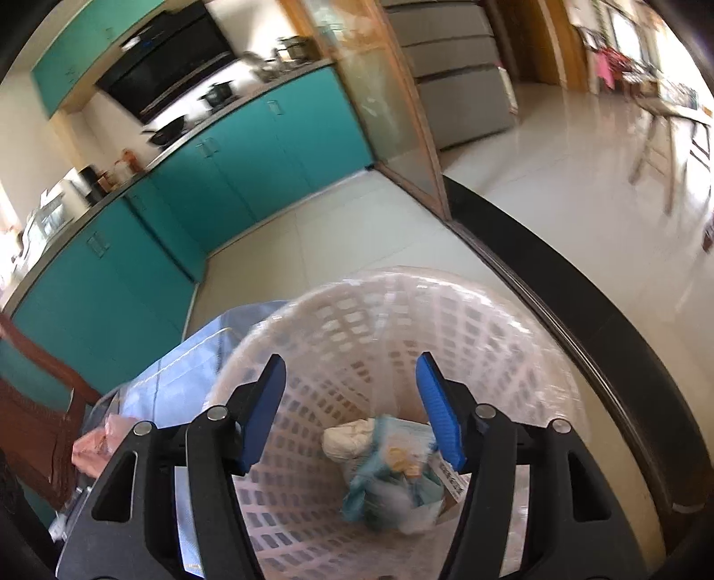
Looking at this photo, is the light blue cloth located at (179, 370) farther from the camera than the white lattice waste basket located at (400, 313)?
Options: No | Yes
Yes
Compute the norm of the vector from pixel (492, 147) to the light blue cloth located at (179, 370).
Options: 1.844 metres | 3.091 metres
1.844 metres
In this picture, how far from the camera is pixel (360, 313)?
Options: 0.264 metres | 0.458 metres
0.264 metres
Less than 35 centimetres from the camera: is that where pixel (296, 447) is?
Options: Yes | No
Yes
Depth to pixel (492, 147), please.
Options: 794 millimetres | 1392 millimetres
1392 millimetres
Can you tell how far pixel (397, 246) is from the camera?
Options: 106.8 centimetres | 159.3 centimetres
106.8 centimetres
